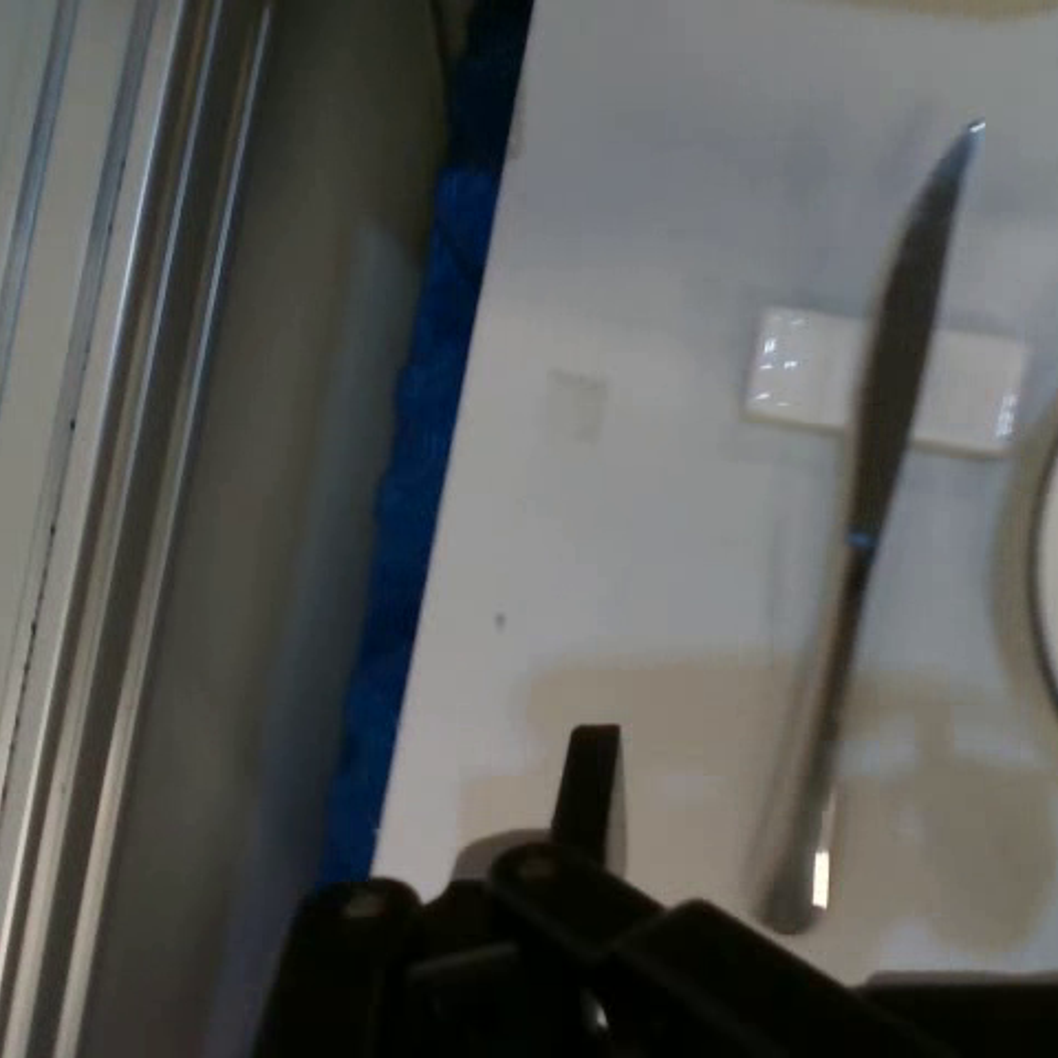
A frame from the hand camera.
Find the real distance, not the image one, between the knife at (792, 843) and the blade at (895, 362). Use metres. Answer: ~0.137 m
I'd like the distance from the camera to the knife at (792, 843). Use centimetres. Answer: That's 37.7 cm.
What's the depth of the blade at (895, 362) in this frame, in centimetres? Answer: The depth is 35.4 cm.
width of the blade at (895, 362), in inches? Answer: That'd be about 0.6 in.
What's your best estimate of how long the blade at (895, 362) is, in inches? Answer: That's around 4.4 in.
